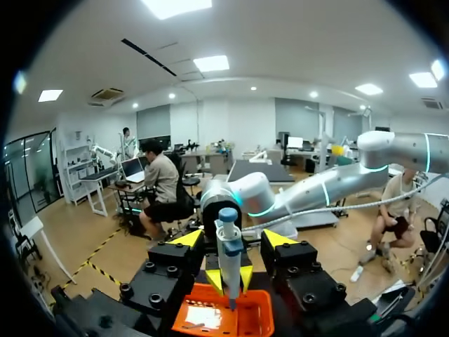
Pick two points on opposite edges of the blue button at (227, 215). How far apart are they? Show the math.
Physical span ≈ 1.7 cm
Edge pixels: (219, 215), (237, 215)
Span in pixels = 237 − 219 = 18 px
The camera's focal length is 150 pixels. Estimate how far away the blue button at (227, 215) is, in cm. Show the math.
Distance from the camera = focal length × physical span ÷ span in pixels = 150 × 1.7 ÷ 18 = 14.2 cm
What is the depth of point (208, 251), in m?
0.223
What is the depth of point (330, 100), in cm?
358.3
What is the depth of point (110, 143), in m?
3.686
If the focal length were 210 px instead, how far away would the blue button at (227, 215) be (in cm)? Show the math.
Distance from the camera = focal length × physical span ÷ span in pixels = 210 × 1.7 ÷ 18 = 19.8 cm
